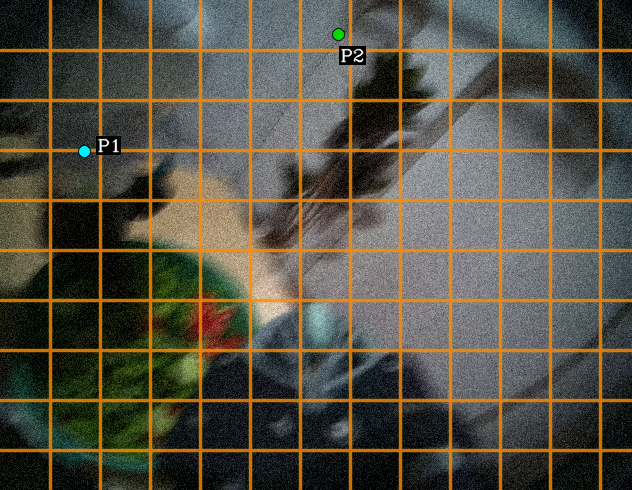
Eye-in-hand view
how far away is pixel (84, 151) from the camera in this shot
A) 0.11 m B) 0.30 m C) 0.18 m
A) 0.11 m
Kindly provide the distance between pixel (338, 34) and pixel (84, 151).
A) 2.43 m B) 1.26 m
A) 2.43 m
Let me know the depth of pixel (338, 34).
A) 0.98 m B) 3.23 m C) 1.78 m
C) 1.78 m
